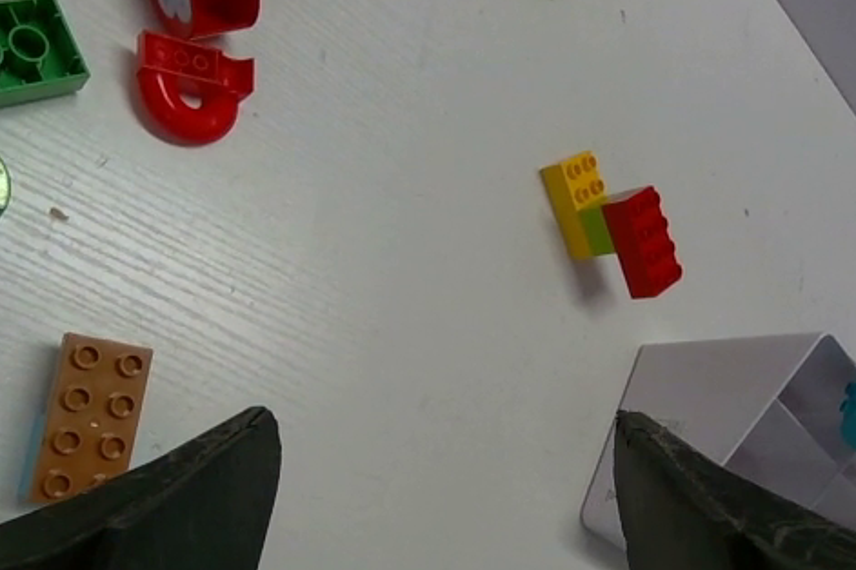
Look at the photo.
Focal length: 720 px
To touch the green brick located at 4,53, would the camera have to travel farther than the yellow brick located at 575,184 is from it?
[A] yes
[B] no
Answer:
B
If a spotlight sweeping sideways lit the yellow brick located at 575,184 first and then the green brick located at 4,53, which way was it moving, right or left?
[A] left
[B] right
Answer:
A
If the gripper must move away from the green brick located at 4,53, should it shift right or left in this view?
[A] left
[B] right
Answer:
B
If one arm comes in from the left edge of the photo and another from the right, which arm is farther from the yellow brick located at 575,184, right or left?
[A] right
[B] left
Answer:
B
